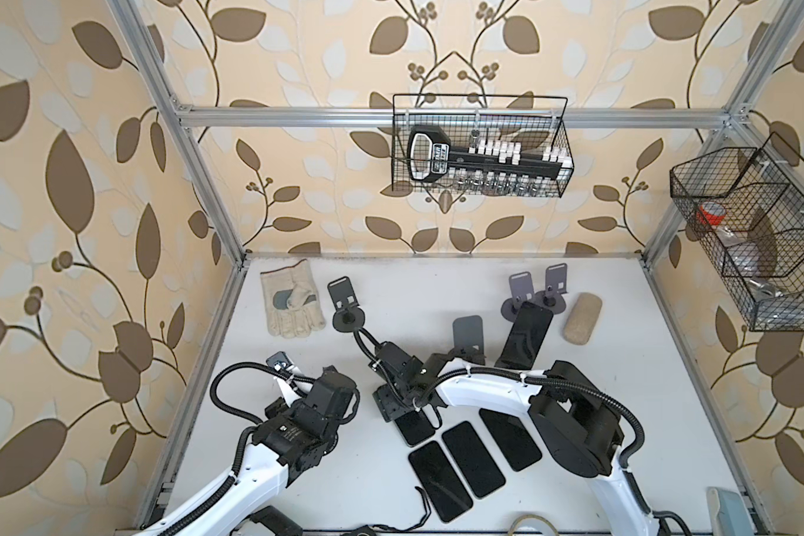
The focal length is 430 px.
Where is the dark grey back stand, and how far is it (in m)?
(349, 316), 1.097 m
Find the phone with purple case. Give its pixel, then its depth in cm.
(440, 482), 104.8 cm
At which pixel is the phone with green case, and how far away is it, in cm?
(463, 441), 88.9 cm
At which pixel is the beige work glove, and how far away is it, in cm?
(290, 294), 112.7 cm
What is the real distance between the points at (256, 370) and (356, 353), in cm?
16.5
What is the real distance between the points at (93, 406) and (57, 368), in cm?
10.6
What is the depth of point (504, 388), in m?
0.586
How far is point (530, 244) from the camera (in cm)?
123.6
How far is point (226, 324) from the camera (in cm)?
109.7
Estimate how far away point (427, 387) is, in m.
0.672
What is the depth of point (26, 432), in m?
0.609
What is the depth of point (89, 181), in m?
0.726
